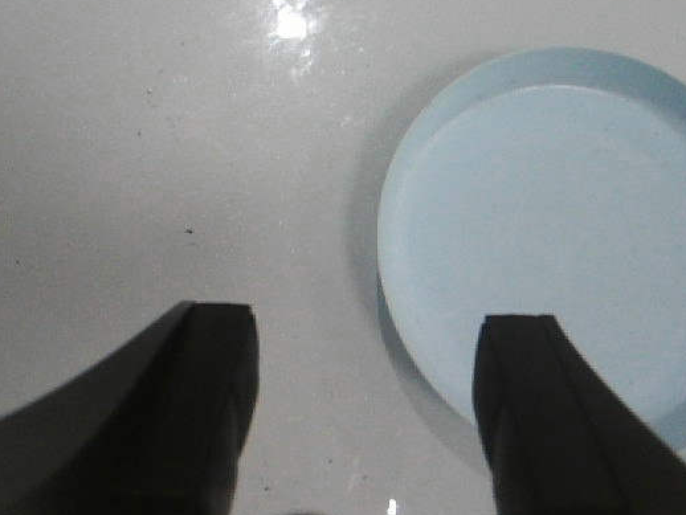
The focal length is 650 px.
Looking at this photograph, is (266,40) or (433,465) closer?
(433,465)

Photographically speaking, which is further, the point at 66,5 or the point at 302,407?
the point at 66,5

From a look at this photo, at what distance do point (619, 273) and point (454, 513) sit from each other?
129 mm

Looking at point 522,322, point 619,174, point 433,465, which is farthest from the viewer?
point 619,174

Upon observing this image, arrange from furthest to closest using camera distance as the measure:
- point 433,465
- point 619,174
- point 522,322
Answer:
1. point 619,174
2. point 433,465
3. point 522,322

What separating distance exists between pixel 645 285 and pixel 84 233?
25.5 centimetres

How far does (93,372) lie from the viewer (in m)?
0.09

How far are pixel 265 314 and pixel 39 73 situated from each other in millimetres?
156

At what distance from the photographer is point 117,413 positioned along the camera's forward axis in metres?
0.08

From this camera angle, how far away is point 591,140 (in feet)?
1.01

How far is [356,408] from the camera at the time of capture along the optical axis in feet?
0.94

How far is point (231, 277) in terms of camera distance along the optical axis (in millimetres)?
294

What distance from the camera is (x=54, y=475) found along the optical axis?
70 millimetres

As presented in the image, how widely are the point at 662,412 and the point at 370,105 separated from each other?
0.630ft

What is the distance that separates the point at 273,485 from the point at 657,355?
6.97 inches

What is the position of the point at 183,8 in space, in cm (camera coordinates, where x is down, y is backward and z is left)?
(-12.2, -31.6, 7.8)

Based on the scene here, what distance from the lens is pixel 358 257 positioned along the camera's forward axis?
297mm

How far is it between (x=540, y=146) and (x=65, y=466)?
277 millimetres

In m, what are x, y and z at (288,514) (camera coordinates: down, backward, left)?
(0.105, -0.279, 0.022)

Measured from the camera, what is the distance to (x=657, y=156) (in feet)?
1.01

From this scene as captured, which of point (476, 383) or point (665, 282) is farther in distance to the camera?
point (665, 282)

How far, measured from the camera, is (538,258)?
29.8 centimetres

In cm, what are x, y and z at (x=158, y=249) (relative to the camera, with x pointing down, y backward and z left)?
(-0.4, -29.6, 8.2)
